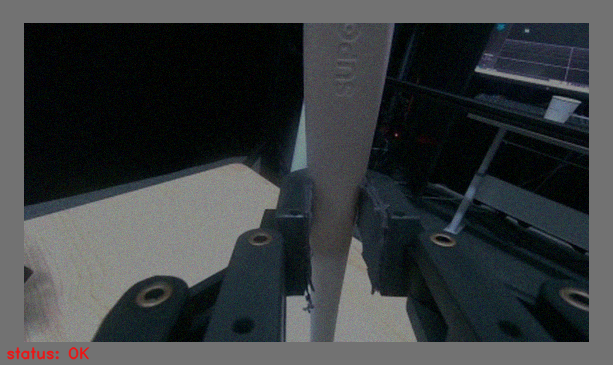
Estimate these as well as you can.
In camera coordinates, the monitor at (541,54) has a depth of 41.7 inches.
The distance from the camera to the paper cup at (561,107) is 34.0 inches.
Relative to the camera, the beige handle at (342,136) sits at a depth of 3.2 inches.
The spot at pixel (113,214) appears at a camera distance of 19.1 inches.
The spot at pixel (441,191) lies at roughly 72.7 inches from the camera.
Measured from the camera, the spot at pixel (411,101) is 68.4 inches away.
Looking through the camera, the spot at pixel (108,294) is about 14.1 inches away.
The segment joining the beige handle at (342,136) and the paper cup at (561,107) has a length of 43.6 inches.
